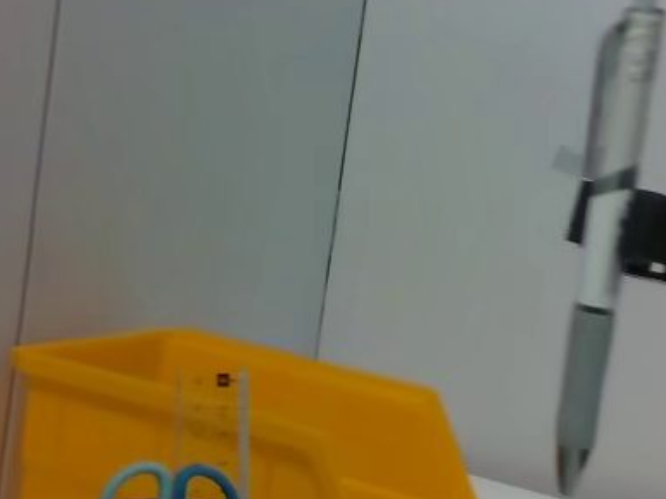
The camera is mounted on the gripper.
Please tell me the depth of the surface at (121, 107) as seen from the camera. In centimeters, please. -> about 62.1 cm
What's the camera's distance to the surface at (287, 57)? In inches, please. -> about 31.6 in
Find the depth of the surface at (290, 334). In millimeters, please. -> about 893 mm
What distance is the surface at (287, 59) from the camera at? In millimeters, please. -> about 802 mm
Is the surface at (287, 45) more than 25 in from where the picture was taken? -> yes
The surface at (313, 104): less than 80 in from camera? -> yes
